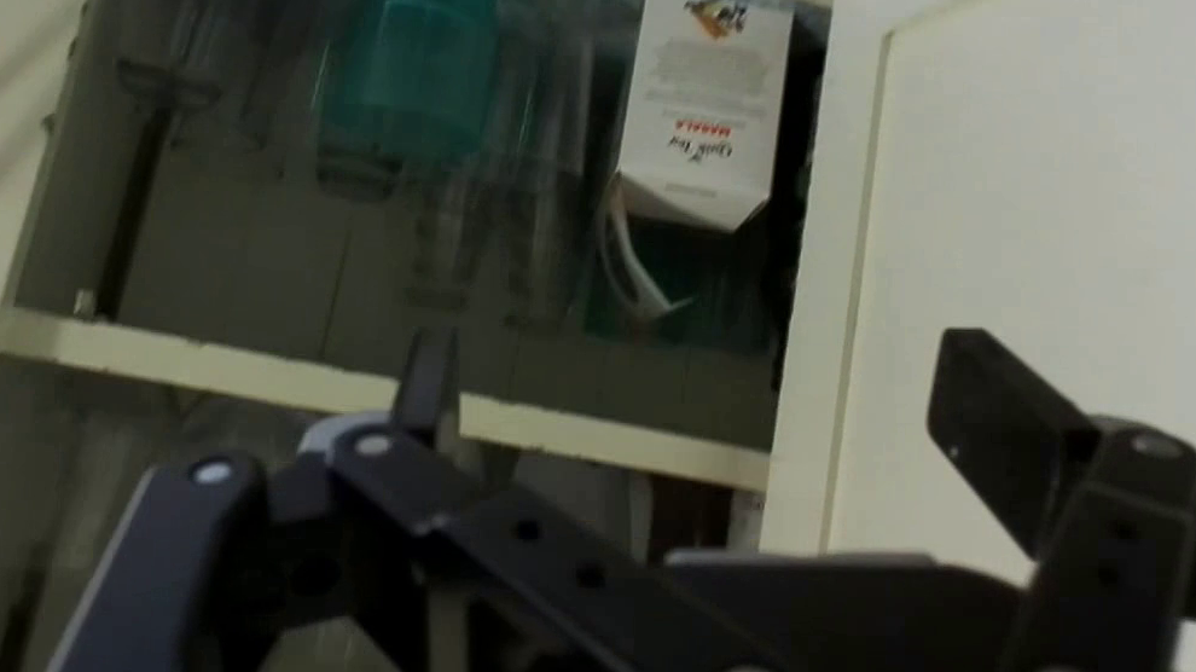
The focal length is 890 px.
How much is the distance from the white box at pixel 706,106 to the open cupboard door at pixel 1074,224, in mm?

241 millimeters

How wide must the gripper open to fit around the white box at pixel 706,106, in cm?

9.6 centimeters

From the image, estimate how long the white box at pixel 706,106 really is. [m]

0.143 meters

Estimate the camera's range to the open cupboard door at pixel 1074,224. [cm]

34.8 centimeters

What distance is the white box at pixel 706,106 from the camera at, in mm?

550 millimeters

